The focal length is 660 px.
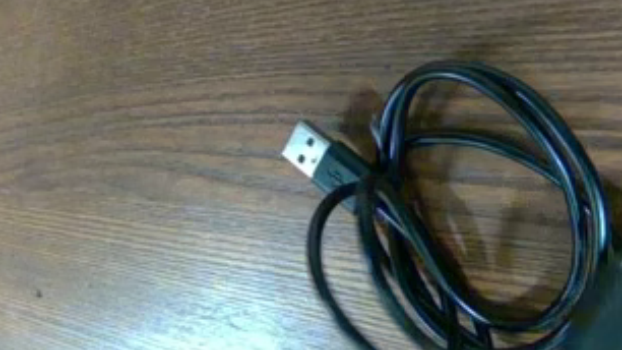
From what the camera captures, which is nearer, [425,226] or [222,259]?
[425,226]

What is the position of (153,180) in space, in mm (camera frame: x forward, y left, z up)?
(249, 60, -2)

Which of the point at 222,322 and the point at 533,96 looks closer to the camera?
the point at 533,96

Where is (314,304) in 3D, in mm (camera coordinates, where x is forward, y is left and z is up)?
(210, -1, -40)

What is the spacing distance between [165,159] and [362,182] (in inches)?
3.69

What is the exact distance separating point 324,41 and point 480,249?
0.075 m

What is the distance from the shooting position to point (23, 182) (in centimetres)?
30.5

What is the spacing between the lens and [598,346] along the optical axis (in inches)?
5.92

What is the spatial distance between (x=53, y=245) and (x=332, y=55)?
0.563 feet

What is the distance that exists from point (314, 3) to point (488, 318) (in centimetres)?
10.2

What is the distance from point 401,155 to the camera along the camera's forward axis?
0.595 feet

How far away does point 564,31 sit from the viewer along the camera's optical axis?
15.8 centimetres

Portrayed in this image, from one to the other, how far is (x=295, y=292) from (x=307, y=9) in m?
0.089

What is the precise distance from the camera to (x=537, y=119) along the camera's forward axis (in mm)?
152

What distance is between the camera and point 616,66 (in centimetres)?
15.2

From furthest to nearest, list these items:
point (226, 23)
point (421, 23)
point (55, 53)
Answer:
point (55, 53) > point (226, 23) > point (421, 23)

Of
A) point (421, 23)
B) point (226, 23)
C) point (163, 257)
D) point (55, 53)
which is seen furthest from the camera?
point (55, 53)

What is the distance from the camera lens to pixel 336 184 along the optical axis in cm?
18.6

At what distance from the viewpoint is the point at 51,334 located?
0.303 m

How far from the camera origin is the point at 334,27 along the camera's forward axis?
0.195 metres

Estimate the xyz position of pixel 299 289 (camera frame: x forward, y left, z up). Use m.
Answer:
(0.213, 0.004, -0.036)

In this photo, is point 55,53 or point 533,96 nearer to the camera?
point 533,96
